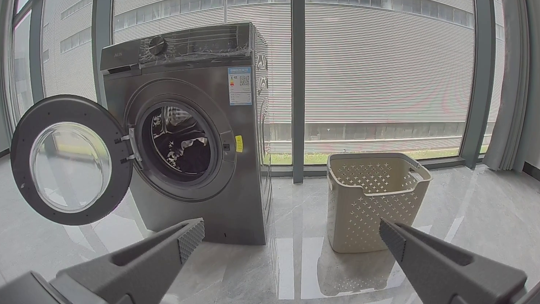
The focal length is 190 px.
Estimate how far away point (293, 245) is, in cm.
71.6
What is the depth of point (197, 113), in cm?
54.9
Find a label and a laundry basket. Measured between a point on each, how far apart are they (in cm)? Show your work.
Label: at (239, 76), depth ≈ 51.2 cm
Laundry basket: at (372, 187), depth ≈ 81.3 cm
Gap in the image plane ≈ 68.1 cm
Depth gap = 81.3 - 51.2 = 30.1 cm
Distance = √(gap in the image plane² + depth gap²) = √(68.1² + 30.1²) = 74.5 cm
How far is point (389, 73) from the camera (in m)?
1.110
